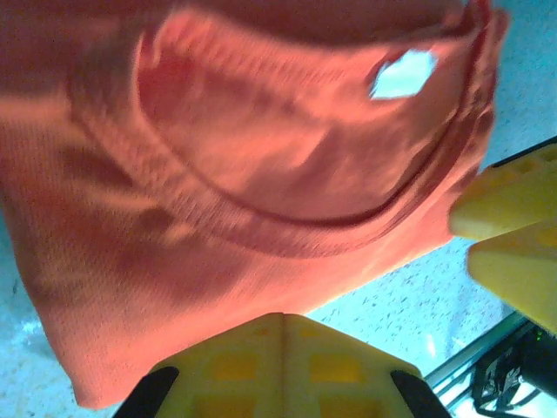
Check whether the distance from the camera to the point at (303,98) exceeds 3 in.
Yes
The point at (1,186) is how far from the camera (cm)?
~8.8 cm
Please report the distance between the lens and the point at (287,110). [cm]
~11.6 cm
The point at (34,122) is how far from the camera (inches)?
~3.5 in
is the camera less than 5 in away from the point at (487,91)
No
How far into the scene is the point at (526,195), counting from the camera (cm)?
~15.1 cm
